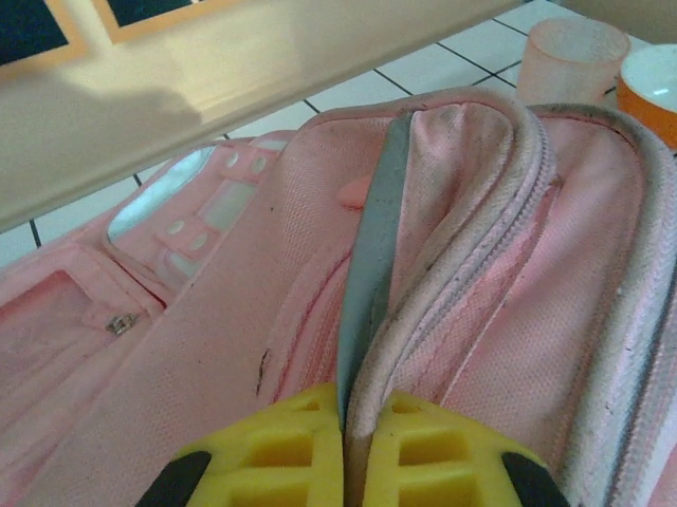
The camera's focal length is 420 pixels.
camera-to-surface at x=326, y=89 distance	48.9 cm
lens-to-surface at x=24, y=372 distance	27.4 cm
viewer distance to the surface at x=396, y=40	53.9 cm
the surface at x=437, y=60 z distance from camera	50.8 cm
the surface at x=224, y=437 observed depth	6.7 cm
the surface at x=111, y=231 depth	33.0 cm
